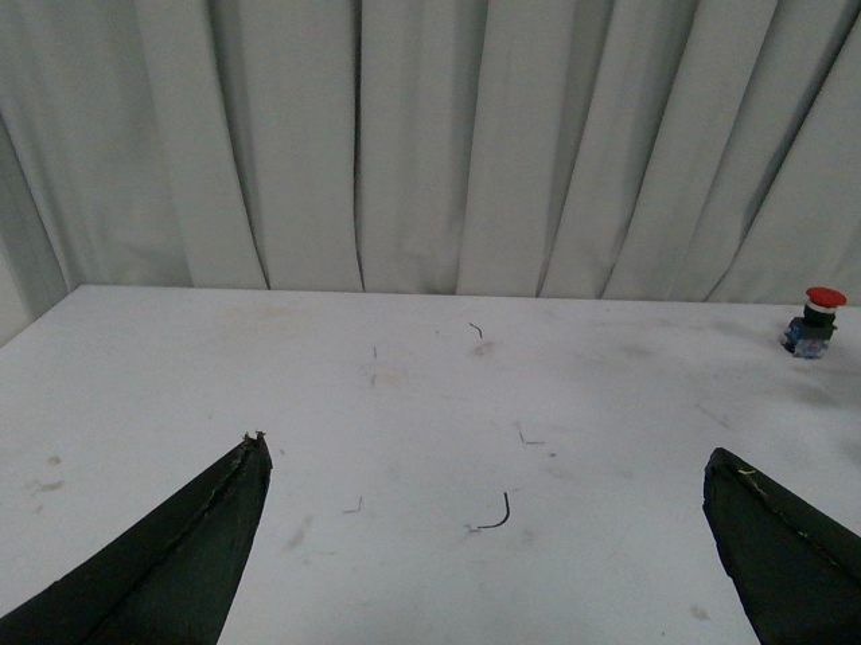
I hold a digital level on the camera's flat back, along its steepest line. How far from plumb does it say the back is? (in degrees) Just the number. 30
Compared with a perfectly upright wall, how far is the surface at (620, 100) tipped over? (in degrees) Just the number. 5
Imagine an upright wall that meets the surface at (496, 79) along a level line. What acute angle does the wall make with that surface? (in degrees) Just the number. 5
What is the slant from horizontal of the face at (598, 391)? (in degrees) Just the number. 0
